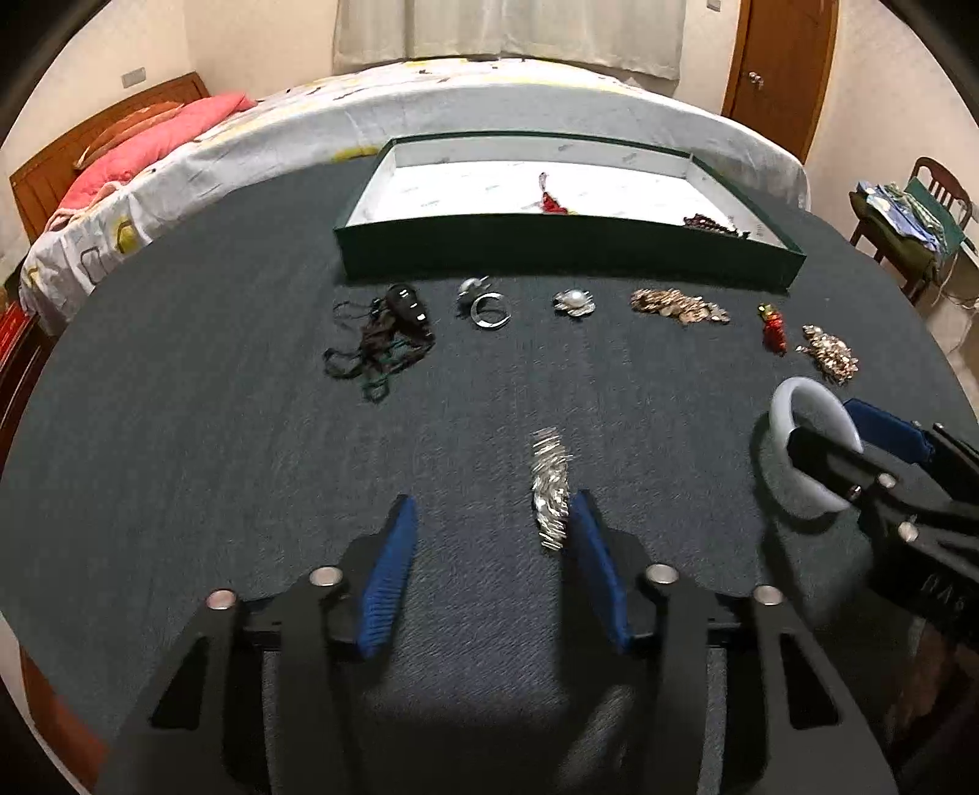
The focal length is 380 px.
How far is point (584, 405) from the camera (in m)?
0.154
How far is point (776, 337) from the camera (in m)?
0.175
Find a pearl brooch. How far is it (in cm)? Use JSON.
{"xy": [574, 302], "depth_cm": 18.3}
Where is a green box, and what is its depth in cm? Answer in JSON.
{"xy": [568, 247], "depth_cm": 19.8}
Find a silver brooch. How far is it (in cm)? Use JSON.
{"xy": [550, 484], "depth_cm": 13.3}
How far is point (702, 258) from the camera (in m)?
0.202
